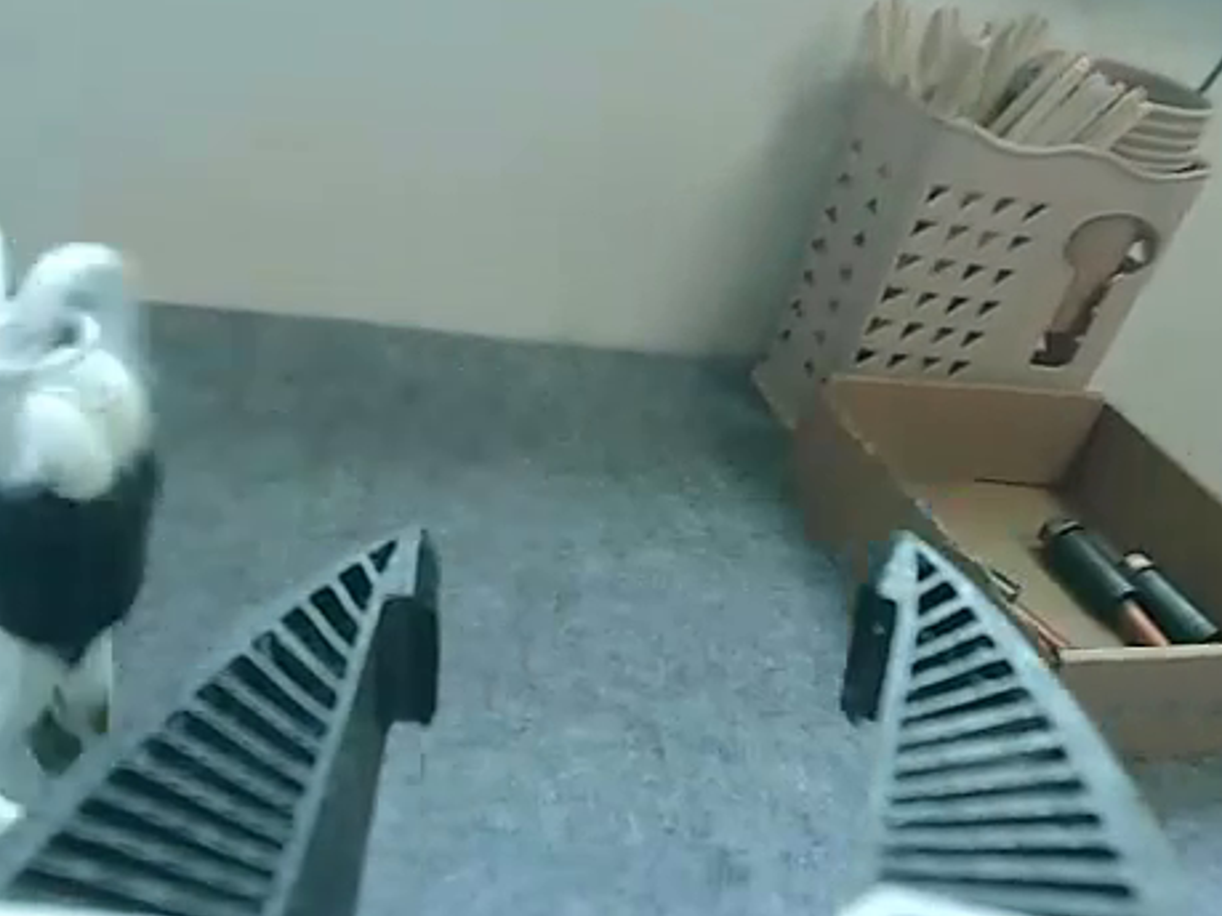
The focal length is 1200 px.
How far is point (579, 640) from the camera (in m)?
0.383
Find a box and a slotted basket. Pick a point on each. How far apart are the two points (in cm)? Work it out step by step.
Box: at (951, 461), depth ≈ 55.0 cm
Slotted basket: at (935, 272), depth ≈ 50.9 cm
Difference across the image ≈ 8.7 cm
Depth difference = 55.0 − 50.9 = 4.1 cm
Total distance = √(difference across the image² + depth difference²) = √(8.7² + 4.1²) = 9.6 cm
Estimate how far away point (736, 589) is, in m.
0.428
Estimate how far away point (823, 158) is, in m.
0.550
